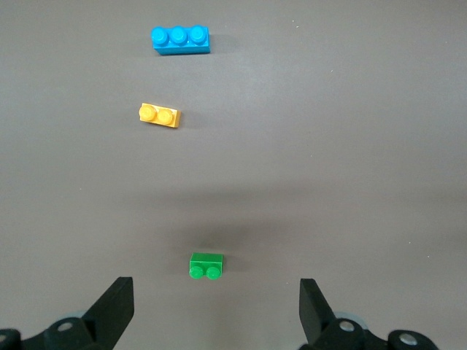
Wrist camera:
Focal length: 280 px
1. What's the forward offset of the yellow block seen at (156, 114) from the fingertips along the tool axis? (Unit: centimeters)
approximately 33.9 centimeters
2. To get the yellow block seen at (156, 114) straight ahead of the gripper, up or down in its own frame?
up
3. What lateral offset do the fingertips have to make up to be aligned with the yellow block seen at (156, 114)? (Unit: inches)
5.0 inches left
